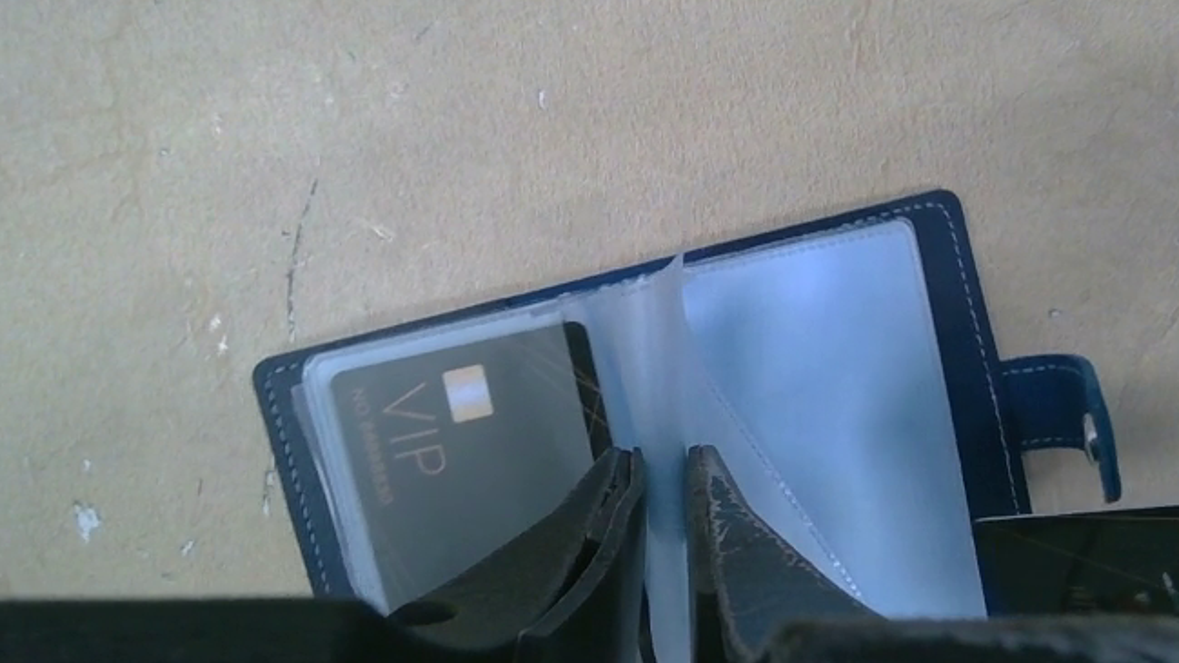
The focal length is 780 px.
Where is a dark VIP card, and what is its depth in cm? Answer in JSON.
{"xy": [471, 420], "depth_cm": 16.6}
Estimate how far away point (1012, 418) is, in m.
0.176
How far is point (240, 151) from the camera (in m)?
0.169
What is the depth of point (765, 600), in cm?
7.6
